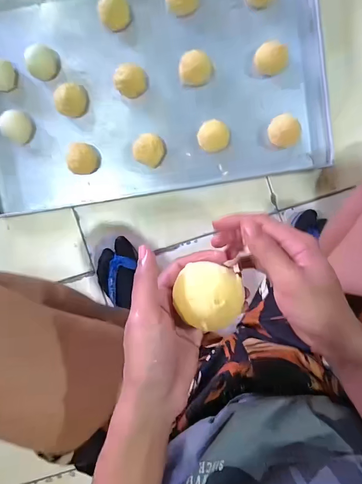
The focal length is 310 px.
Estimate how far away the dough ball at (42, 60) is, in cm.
62.4
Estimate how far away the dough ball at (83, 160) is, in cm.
61.9
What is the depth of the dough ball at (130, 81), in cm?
61.8
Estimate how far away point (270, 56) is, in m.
0.575
